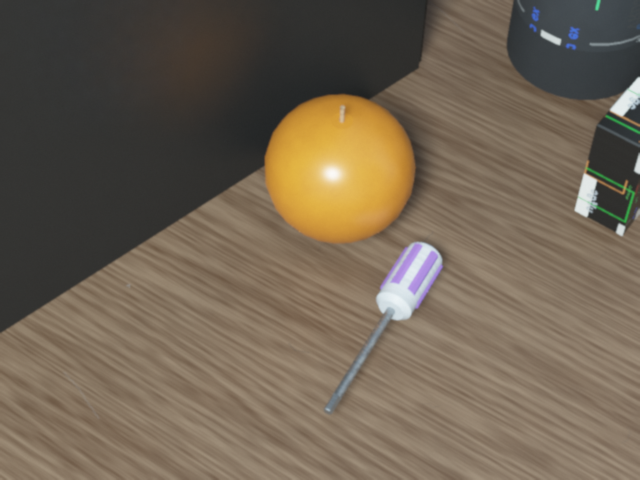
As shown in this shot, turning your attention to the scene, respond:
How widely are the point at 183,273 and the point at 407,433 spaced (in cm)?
15.4

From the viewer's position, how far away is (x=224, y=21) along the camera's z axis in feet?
2.310

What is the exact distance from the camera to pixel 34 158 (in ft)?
2.193

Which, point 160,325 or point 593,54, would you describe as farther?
point 593,54

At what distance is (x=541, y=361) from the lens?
0.732m

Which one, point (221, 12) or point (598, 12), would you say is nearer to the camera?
point (221, 12)

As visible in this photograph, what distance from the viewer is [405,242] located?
0.780 metres

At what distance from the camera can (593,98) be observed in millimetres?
851

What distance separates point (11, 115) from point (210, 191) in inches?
6.82

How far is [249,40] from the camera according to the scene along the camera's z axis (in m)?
0.728

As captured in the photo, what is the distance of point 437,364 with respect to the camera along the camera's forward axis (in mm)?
729

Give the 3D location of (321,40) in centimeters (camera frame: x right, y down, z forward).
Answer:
(0.1, -11.0, 77.4)

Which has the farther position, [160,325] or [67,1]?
[160,325]

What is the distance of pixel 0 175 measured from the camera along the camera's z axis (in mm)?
659

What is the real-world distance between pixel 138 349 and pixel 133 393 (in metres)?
0.027

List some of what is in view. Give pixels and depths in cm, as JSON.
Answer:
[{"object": "screwdriver", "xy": [395, 302], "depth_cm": 73.1}]

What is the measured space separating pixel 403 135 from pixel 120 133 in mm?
151

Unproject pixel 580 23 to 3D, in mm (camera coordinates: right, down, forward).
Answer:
(149, -124, 806)
